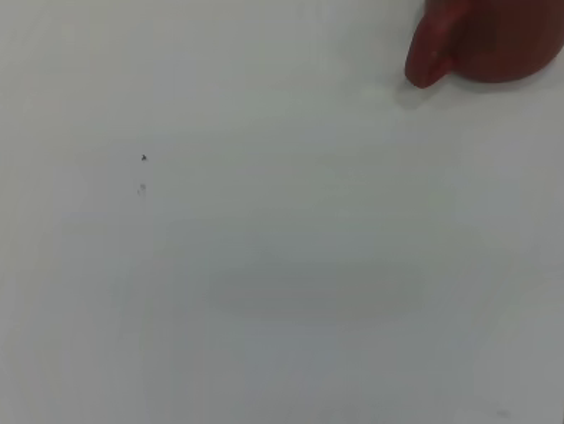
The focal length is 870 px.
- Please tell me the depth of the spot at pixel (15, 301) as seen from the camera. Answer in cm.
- Around 52.2 centimeters
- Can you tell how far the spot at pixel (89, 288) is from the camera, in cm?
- Around 52.2 centimeters
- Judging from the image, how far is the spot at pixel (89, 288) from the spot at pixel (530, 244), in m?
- Around 0.261 meters
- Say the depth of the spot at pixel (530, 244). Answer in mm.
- Around 512 millimeters
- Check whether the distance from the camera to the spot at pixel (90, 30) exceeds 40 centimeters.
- Yes
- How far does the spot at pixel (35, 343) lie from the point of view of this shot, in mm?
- Around 510 millimeters
